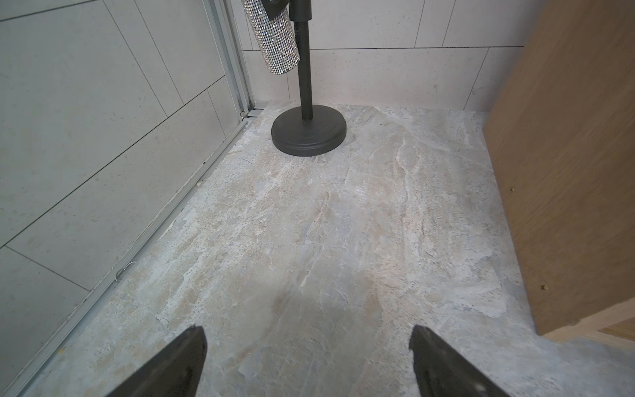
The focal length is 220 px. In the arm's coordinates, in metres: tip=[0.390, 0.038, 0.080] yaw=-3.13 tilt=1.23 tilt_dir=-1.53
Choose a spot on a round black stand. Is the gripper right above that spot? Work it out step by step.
Round black stand: at (309, 128)
Where the gripper would land: (318, 369)
Gap right in the picture ≈ -0.004 m
Gap up in the picture ≈ 0.262 m
Picture right, in the arm's axes = (cos(yaw), sin(yaw)) = (cos(-3.13), sin(-3.13)) = (-1.000, -0.012)
Picture up, in the arm's axes = (-sin(yaw), cos(yaw)) = (0.012, -1.000)
Move = gap right × picture right + gap up × picture up = -0.004 × (-1.000, -0.012) + 0.262 × (0.012, -1.000) = (0.007, -0.262) m
Target = tip + move = (0.390, 0.038) + (0.007, -0.262) = (0.397, -0.224) m
Distance to move = √(0.007² + (-0.262)²) = 0.262 m
Lined up (within 0.02 m)? 0.262 ≥ 0.02, so no
